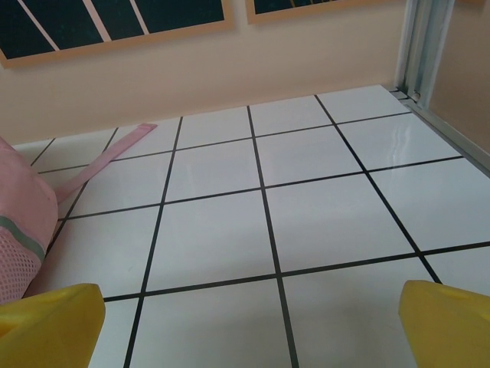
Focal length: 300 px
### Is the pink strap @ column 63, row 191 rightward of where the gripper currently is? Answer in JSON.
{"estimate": false}

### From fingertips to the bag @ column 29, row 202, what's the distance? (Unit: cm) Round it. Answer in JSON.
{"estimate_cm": 23}

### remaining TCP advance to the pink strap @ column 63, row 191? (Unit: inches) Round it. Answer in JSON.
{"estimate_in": 9}

